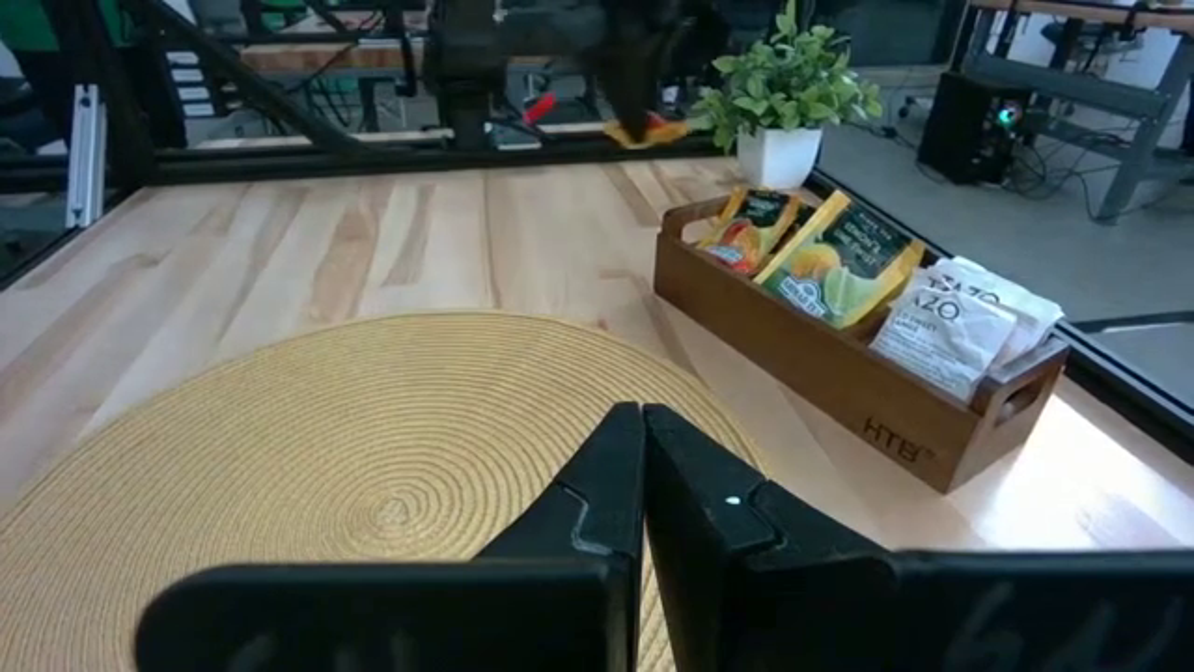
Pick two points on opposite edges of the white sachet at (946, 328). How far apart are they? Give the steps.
Real size: about 4.5 cm
Edge pixels: (919, 376), (965, 295)
Size in the image = sqrt((965 - 919)^2 + (376 - 295)^2) = 93 px
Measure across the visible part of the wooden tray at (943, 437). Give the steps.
Real size: about 24.8 cm
Edge pixels: (656, 269), (1030, 428)
Size in the image = sqrt((1030 - 656)^2 + (428 - 269)^2) = 406 px
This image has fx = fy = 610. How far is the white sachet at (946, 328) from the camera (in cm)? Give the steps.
Depth = focal length * real size / size in the image = 610 * 4.5 / 93 = 29.5 cm
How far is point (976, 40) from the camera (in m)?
3.459
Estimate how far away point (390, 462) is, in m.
0.311
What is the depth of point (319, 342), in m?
0.403
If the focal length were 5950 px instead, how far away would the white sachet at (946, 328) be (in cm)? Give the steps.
Depth = focal length * real size / size in the image = 5950 * 4.5 / 93 = 287.9 cm
